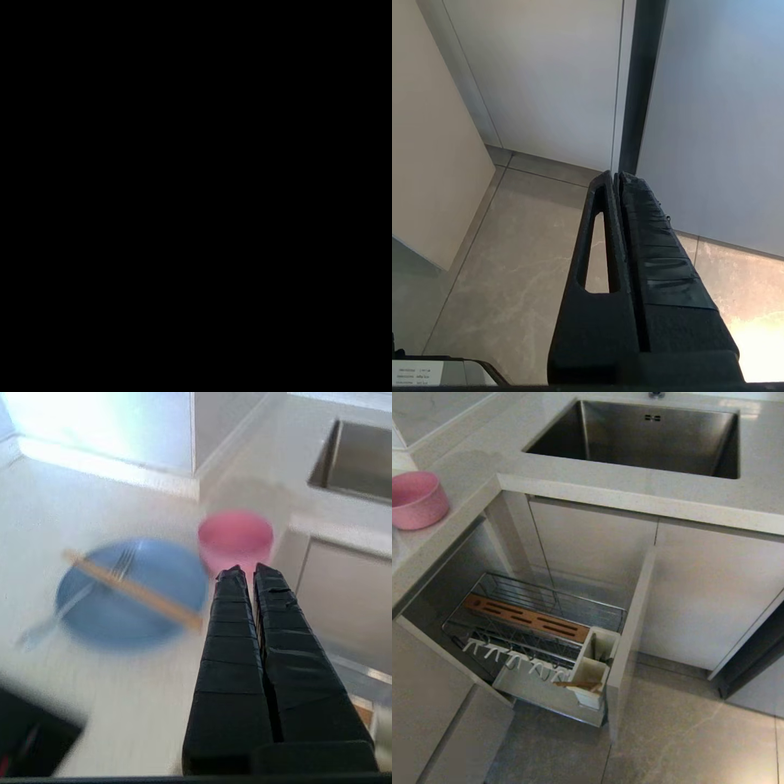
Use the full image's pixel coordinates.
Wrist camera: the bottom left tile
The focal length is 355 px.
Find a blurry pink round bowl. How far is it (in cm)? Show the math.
Position in the image: (235, 537)
Opposite edges: (197, 538), (271, 550)
Size in pixels = √((271 − 197)² + (550 − 538)²) = 75 px
Actual size ≈ 11.0 cm
Distance = focal length × actual size ÷ size in pixels = 355 × 11.0 ÷ 75 = 52.1 cm
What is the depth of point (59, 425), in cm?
69.8
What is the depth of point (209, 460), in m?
0.68
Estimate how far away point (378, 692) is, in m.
0.94
